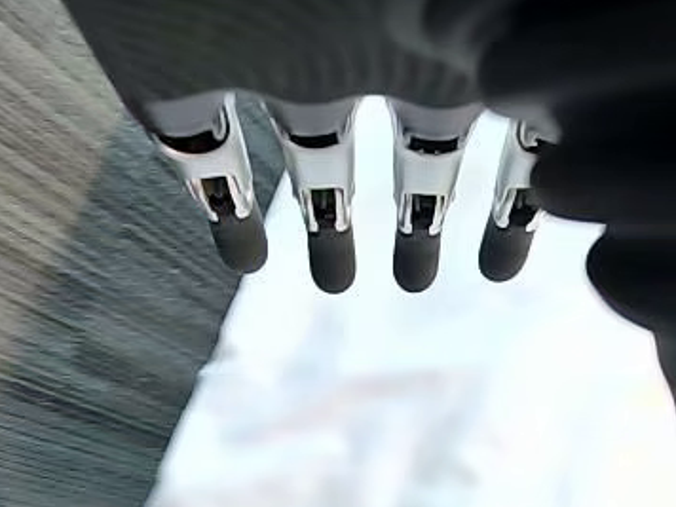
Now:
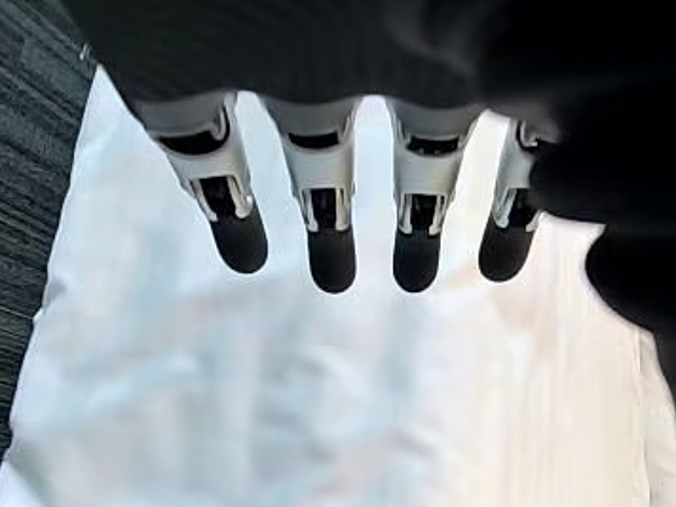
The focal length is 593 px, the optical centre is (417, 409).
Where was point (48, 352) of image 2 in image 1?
[208, 409]
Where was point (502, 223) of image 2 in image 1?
on the gripper
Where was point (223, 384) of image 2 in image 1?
[368, 474]
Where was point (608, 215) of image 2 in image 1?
on the gripper
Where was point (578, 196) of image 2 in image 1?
on the gripper
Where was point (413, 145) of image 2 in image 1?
on the gripper
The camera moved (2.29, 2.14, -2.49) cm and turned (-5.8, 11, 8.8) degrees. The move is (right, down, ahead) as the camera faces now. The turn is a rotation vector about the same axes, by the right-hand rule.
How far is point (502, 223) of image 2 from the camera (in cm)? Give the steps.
Same point in image 1: it moves with the camera, so can't triangulate
Depth by eye ≈ 15.1 cm
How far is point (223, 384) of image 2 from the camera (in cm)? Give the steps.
Same point in image 1: (368, 474)
Lens distortion: small
Corrected for the turn = (368, 474) rotated by (5.8, -11, -8.8) degrees = (257, 431)
Shift in y = 431 - 384 = 47 px
Pixels from centre = 431 - 409 = 22 px
Depth = (focal length × move down - pixels from centre × move ahead) / shift = (593 × 2.14 - 22 × (-2.49)) / 47 = (1269.02 - (-54.78)) / 47 = 1323.8 / 47 = 28.2 cm
